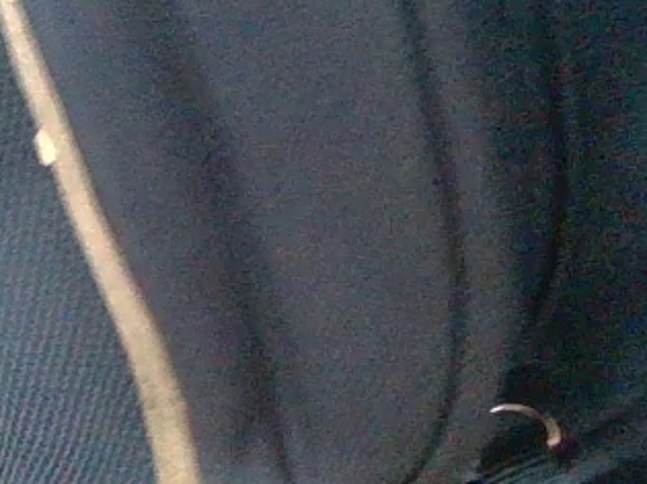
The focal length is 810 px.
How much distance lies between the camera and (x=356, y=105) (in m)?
0.097

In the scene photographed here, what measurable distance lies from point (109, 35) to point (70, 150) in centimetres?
1.5

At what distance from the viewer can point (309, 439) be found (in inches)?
4.23

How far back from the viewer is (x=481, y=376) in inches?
4.24

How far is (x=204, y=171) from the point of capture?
99 millimetres

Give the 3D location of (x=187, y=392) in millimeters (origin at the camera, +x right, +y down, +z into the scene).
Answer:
(-18, 20, 105)

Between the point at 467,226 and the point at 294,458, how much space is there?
0.125 ft

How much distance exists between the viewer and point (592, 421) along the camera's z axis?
0.116m

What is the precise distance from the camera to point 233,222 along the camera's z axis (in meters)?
0.100

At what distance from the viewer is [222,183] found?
0.325 feet

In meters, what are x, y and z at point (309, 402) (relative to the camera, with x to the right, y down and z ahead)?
(-0.002, 0.021, 0.106)

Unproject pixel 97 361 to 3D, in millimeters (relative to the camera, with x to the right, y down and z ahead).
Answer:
(-36, 19, 125)

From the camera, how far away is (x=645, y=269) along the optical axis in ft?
0.361

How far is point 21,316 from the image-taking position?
0.419 ft

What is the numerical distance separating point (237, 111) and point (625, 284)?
56mm

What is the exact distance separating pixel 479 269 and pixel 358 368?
0.020 metres
